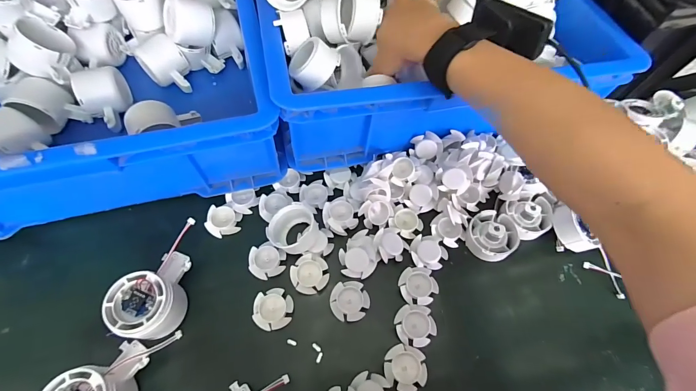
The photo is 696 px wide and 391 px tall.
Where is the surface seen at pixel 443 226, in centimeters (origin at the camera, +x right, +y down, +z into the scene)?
(11.5, 3.7, 39.7)

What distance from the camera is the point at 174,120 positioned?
0.409m

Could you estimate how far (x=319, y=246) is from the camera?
37.4cm

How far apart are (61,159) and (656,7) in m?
0.609

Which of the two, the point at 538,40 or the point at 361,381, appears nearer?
the point at 538,40

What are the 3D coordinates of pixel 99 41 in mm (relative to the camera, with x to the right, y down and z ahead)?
(-342, -212, 455)

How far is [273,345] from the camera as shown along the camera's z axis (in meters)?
0.335

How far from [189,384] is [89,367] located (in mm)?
83

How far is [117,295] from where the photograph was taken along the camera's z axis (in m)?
0.305

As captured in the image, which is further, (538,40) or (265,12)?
(265,12)

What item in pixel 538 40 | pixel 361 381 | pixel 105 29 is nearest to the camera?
pixel 538 40

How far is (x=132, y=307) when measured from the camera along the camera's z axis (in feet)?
0.993

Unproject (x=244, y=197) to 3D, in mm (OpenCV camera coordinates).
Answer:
(-124, 3, 399)

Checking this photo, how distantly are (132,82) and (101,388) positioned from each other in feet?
1.280

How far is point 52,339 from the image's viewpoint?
33.5 centimetres

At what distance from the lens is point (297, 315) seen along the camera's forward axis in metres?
0.349

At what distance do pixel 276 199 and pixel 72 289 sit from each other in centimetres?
23.7

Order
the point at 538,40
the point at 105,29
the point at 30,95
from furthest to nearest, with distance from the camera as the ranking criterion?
the point at 105,29 → the point at 30,95 → the point at 538,40

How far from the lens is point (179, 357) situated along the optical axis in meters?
0.329

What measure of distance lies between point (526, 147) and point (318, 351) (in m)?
0.268

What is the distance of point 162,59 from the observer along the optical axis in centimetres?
45.1

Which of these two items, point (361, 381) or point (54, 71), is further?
point (54, 71)

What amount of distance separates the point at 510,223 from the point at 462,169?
84 mm
